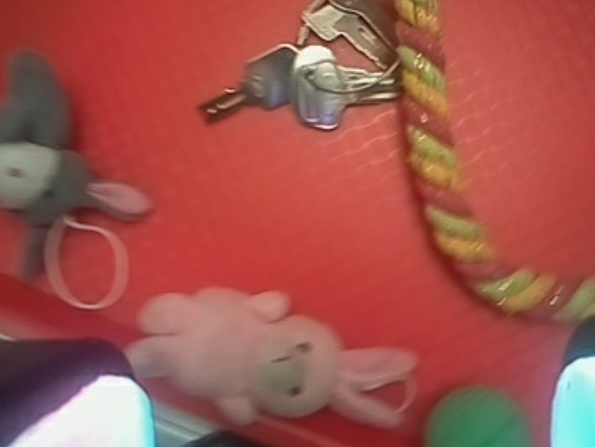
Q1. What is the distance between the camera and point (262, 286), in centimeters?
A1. I'd estimate 24.3 cm.

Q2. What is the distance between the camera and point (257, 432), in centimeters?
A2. I'd estimate 23.1 cm.

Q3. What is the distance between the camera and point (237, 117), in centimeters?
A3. I'd estimate 24.5 cm.

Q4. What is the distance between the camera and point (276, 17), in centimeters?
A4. I'd estimate 24.4 cm.

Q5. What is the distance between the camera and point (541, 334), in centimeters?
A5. I'd estimate 23.2 cm.

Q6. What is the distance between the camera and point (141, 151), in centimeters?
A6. I'd estimate 24.9 cm.

